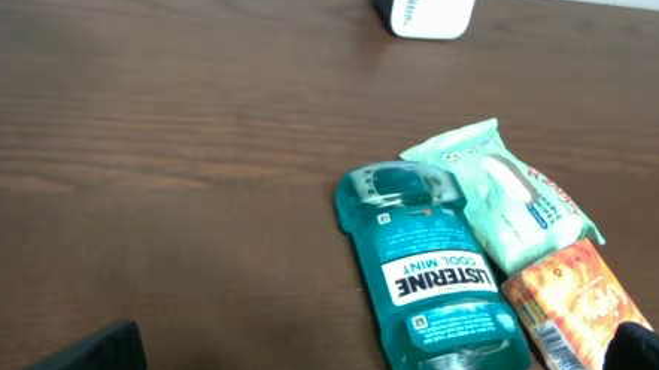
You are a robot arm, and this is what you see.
Is the blue mouthwash bottle at column 452, row 336 on the gripper's right or left side? Tell me briefly. -> The answer is right.
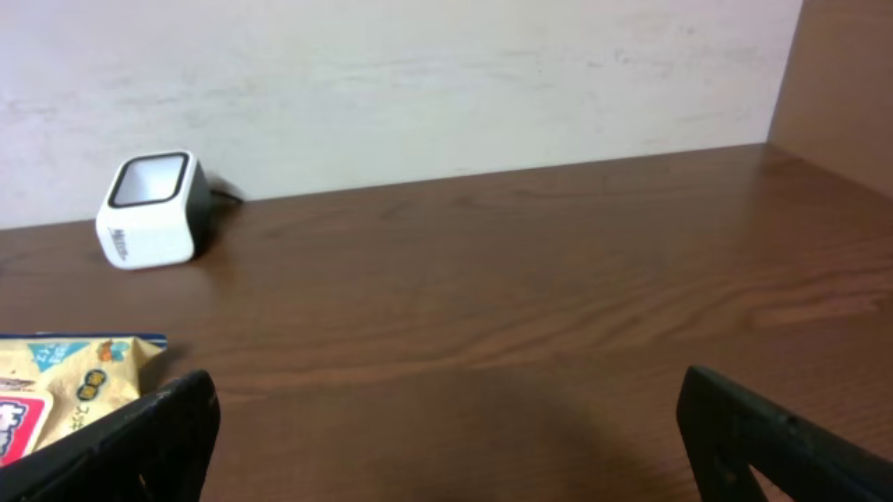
Is the snack packet at column 70, row 381 on the gripper's right or left side? Tell me briefly. -> The answer is left.
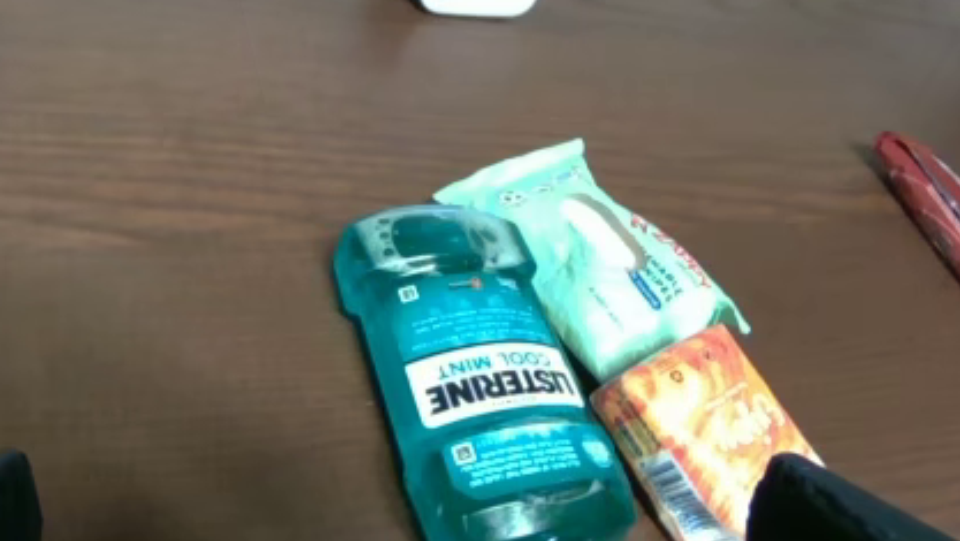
Is the blue mouthwash bottle at column 514, row 475 on the gripper's right or left side? Tell me briefly. -> The answer is right.
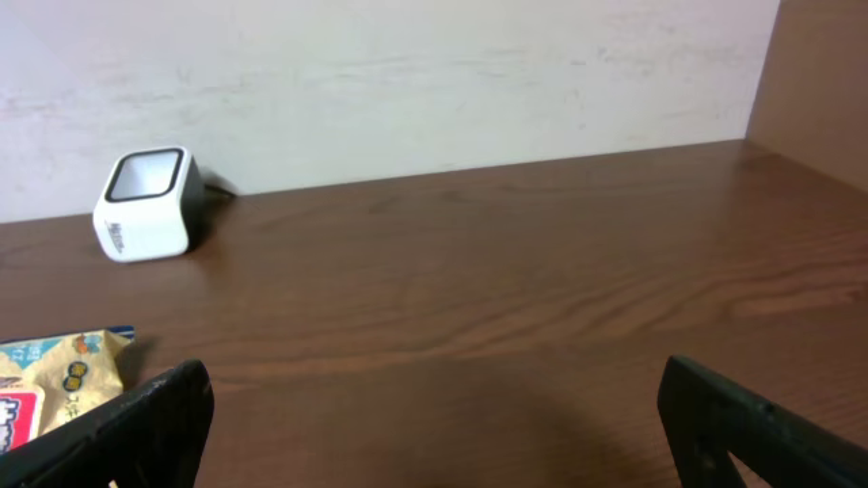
Is the snack packet at column 58, row 370 on the gripper's right or left side? Tell me briefly. -> The answer is left.
